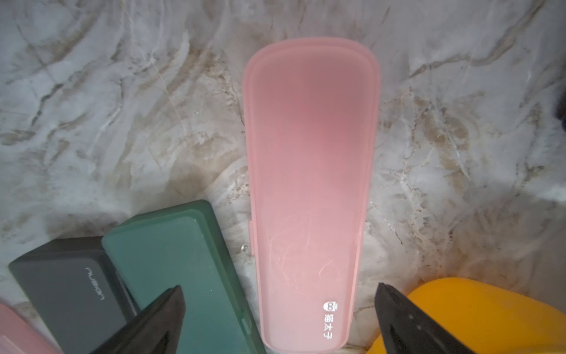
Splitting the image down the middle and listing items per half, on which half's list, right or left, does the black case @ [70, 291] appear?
left
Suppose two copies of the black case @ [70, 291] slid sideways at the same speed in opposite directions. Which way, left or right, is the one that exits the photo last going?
right
